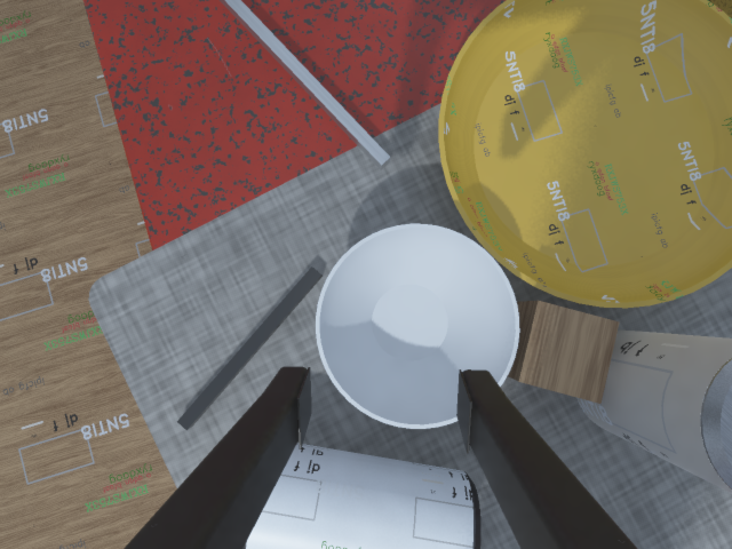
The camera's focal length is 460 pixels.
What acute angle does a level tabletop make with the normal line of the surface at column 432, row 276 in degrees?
39
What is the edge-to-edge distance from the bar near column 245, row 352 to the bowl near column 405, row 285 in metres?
0.027
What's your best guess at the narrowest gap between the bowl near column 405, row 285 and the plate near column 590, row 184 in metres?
0.015
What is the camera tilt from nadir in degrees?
4
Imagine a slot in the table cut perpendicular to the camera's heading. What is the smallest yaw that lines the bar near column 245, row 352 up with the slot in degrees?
49
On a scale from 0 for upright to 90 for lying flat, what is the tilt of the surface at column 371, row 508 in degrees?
59
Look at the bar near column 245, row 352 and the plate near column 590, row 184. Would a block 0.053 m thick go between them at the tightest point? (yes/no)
Yes.
